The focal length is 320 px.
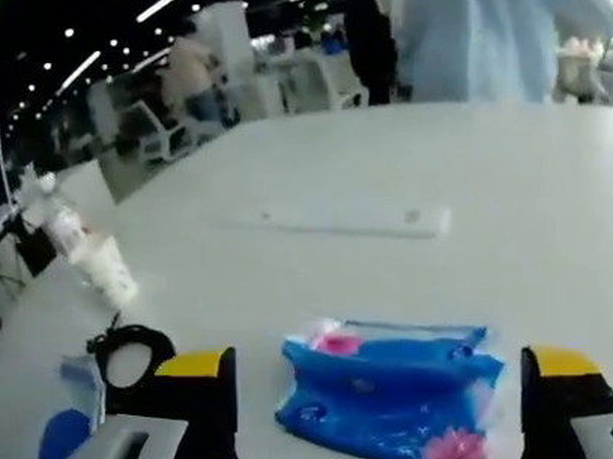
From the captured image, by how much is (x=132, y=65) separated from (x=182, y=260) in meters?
5.597

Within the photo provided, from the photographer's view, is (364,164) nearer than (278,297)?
No

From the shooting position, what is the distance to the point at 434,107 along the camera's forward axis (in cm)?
73.6

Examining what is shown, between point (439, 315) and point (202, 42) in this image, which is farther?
point (202, 42)

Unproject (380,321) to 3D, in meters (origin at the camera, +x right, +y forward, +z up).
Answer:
(0.056, 0.238, -0.073)

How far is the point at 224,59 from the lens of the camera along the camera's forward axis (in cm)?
307.4

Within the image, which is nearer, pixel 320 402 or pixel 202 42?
pixel 320 402

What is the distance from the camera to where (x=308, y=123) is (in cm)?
83.9

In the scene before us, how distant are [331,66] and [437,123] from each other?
177.1 cm

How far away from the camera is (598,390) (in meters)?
0.049

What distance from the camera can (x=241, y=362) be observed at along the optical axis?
240mm

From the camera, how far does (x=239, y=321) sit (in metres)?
0.280

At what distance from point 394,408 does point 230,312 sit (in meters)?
0.180

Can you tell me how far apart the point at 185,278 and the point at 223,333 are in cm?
11.9

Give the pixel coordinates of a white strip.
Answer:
(331, 219)

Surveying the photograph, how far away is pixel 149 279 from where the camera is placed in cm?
37.9

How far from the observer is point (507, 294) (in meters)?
0.215

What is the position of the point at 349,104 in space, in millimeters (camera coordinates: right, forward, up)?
(282, 2147, 897)
